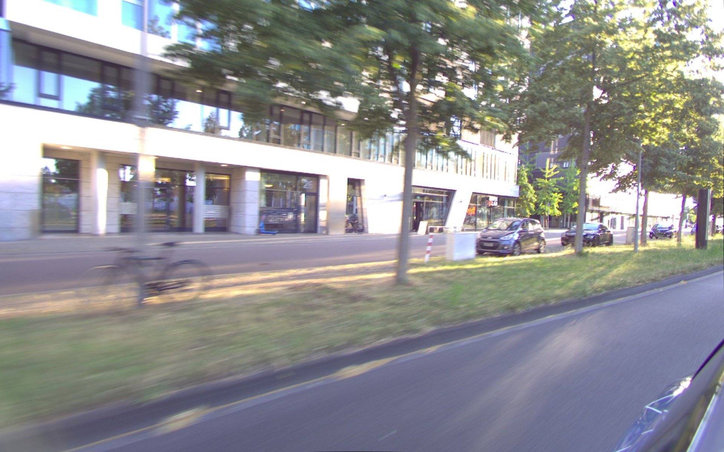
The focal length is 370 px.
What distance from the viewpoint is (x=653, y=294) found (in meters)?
7.98

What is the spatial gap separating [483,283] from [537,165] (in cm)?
5551

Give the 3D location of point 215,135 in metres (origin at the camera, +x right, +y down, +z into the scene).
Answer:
(-6.81, -3.98, 18.04)

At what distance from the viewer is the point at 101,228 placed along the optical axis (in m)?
15.7

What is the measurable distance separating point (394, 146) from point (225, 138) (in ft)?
39.7

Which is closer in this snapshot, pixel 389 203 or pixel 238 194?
pixel 238 194

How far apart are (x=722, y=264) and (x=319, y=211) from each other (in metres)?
17.6

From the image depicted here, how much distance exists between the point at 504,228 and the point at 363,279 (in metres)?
11.0

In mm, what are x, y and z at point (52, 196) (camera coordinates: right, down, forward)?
(-12937, -1024, 15916)

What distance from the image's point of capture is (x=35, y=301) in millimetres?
5811

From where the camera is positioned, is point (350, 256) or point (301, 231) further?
point (301, 231)

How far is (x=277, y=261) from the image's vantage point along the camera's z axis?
1108cm

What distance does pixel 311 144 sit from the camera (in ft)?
71.3

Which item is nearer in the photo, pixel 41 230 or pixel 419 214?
pixel 41 230

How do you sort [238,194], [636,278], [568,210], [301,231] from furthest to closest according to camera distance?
1. [568,210]
2. [301,231]
3. [238,194]
4. [636,278]

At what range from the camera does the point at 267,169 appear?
66.4 feet

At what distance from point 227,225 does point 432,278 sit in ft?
49.5

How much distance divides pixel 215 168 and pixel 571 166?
156 feet

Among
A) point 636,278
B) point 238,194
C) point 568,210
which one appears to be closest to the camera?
point 636,278

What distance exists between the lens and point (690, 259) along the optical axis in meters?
12.5

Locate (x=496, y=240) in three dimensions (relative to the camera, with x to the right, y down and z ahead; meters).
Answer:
(5.39, 0.68, 14.43)

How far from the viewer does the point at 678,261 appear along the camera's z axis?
12043 mm

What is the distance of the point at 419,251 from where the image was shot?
50.9 feet
